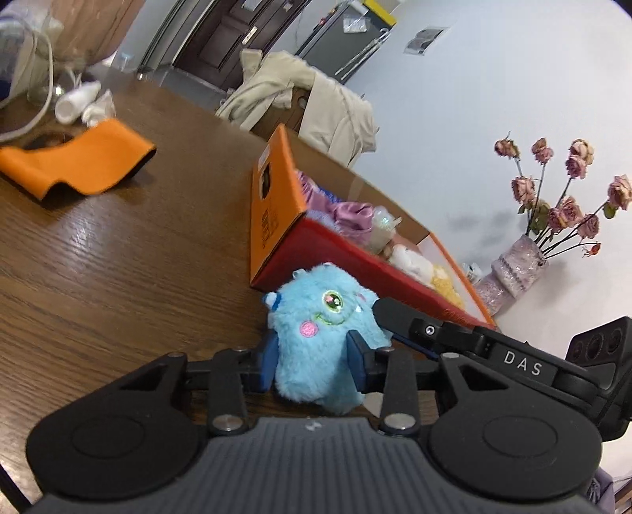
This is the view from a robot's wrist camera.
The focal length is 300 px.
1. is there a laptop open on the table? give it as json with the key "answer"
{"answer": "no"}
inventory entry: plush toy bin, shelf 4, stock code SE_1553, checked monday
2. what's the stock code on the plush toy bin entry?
SE_1553
3. Where along the depth axis is the orange cloth seen at 79,162, counting from the camera? Reply in plain English.
Maybe 158 millimetres.
4. Which object lies further away from the lens, the box seen at 277,214 or the point at 545,125? Reply in plain English.
The point at 545,125 is the more distant one.
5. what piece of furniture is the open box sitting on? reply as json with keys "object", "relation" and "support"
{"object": "open box", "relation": "on", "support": "table"}
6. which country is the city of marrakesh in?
morocco
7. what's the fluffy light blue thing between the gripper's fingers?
a plush monster toy
